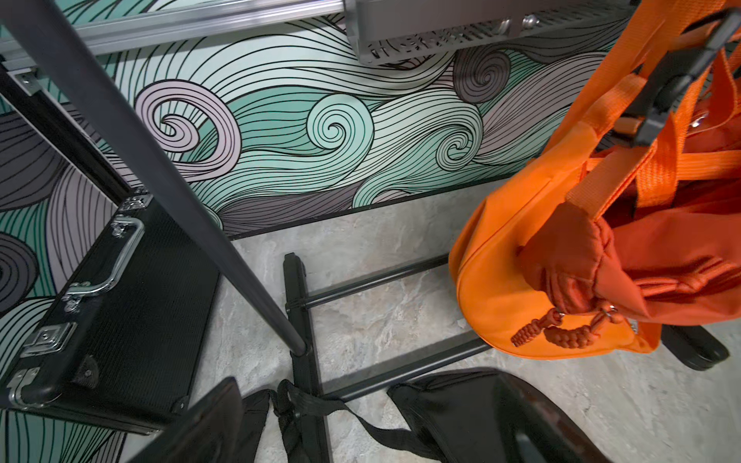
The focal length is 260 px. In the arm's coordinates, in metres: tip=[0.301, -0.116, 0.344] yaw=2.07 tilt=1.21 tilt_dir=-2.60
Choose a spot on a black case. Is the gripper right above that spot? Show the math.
Black case: at (117, 377)
Spot straight below the gripper: (389, 458)
Error right in the image ~ -0.303 m
Error up in the image ~ 0.059 m
Image right, in the arm's axes = (cos(yaw), sin(yaw)) = (cos(2.07), sin(2.07)) = (-0.479, 0.878)
Image up, in the arm's axes = (-sin(yaw), cos(yaw)) = (-0.878, -0.479)
Move = error right * image right + error up * image up = -0.303 * (-0.479, 0.878) + 0.059 * (-0.878, -0.479) = (0.093, -0.294) m
New position = tip + move = (0.301, -0.116) + (0.093, -0.294) = (0.394, -0.410) m
Distance to move = sqrt(0.093**2 + (-0.294)**2) = 0.308 m
Lined up (within 0.02 m)? 0.308 >= 0.02, so no
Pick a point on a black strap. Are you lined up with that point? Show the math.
Black strap: at (294, 404)
Spot straight below the gripper: (389, 458)
Error right in the image ~ -0.130 m
Error up in the image ~ 0.055 m
Image right, in the arm's axes = (cos(yaw), sin(yaw)) = (cos(2.07), sin(2.07)) = (-0.479, 0.878)
Image up, in the arm's axes = (-sin(yaw), cos(yaw)) = (-0.878, -0.479)
Move = error right * image right + error up * image up = -0.130 * (-0.479, 0.878) + 0.055 * (-0.878, -0.479) = (0.014, -0.140) m
New position = tip + move = (0.301, -0.116) + (0.014, -0.140) = (0.315, -0.256) m
Distance to move = sqrt(0.014**2 + (-0.140)**2) = 0.141 m
Lined up (within 0.02 m)? 0.141 >= 0.02, so no
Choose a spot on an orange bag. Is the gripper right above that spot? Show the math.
Orange bag: at (623, 100)
Spot straight below the gripper: (389, 458)
Error right in the image ~ 0.191 m
Error up in the image ~ 0.170 m
Image right, in the arm's axes = (cos(yaw), sin(yaw)) = (cos(2.07), sin(2.07)) = (-0.479, 0.878)
Image up, in the arm's axes = (-sin(yaw), cos(yaw)) = (-0.878, -0.479)
Move = error right * image right + error up * image up = 0.191 * (-0.479, 0.878) + 0.170 * (-0.878, -0.479) = (-0.241, 0.086) m
New position = tip + move = (0.301, -0.116) + (-0.241, 0.086) = (0.060, -0.030) m
Distance to move = sqrt((-0.241)**2 + 0.086**2) = 0.256 m
Lined up (within 0.02 m)? 0.256 >= 0.02, so no
